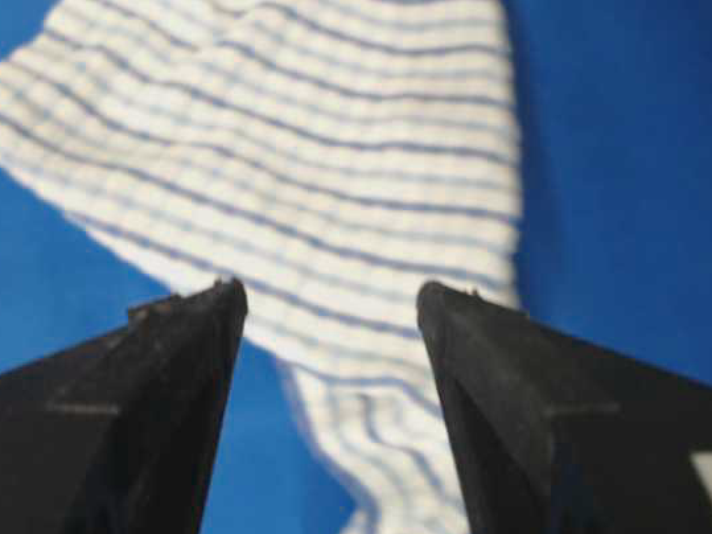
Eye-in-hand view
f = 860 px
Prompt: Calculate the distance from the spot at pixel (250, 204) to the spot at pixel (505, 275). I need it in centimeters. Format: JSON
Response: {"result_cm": 11.2}

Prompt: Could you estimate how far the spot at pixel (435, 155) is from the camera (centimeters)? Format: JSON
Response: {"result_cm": 37.7}

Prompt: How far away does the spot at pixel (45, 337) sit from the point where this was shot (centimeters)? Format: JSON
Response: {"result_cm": 34.4}

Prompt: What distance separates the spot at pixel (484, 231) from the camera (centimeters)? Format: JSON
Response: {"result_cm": 36.7}

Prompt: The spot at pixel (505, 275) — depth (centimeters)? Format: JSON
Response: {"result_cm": 36.2}

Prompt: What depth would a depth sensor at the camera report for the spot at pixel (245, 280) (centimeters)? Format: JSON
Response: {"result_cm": 35.6}

